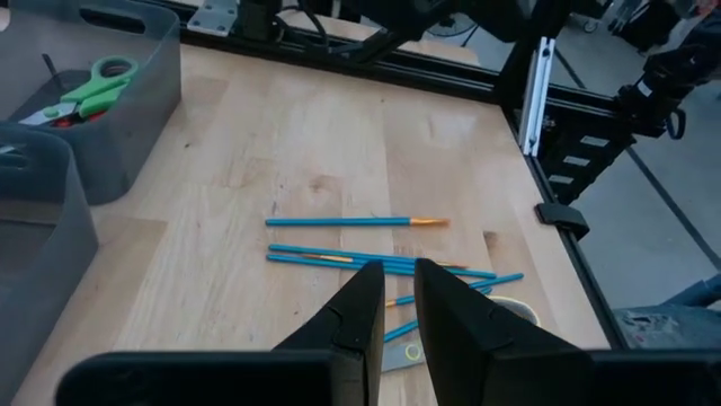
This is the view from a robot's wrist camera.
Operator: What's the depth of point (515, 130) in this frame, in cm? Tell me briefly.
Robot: I'd estimate 49.8 cm.
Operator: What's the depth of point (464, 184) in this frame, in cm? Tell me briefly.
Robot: I'd estimate 40.0 cm.
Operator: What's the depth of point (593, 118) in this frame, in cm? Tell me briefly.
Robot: I'd estimate 54.9 cm.
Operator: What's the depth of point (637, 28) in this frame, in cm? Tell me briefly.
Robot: I'd estimate 339.0 cm.
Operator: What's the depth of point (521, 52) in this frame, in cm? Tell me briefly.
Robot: I'd estimate 48.4 cm.
